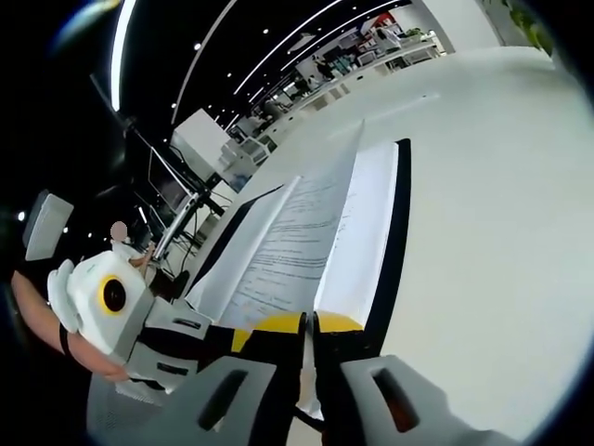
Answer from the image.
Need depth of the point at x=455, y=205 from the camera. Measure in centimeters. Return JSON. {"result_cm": 12.2}
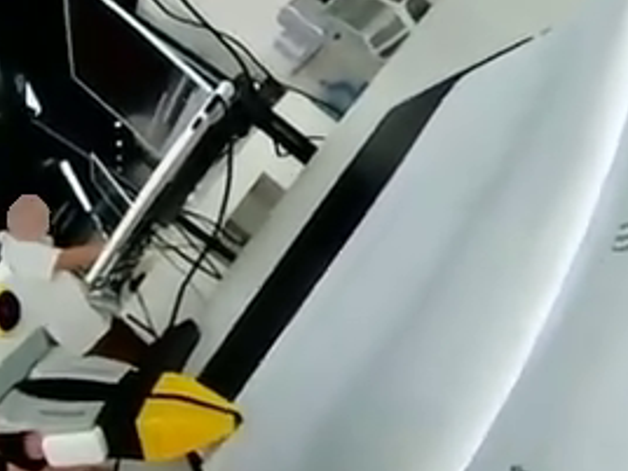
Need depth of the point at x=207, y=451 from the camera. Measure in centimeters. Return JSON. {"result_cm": 23.5}
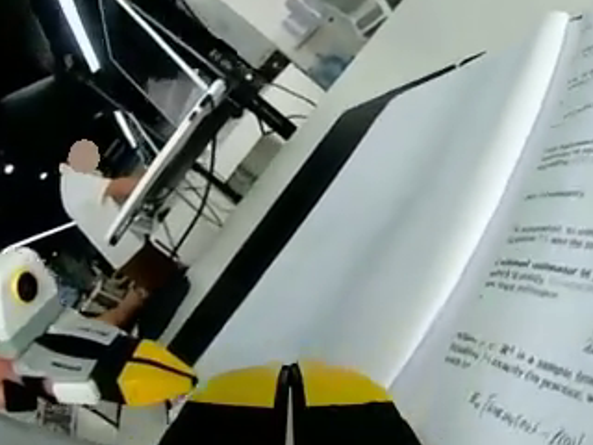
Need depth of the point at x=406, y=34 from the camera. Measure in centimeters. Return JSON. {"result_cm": 43.2}
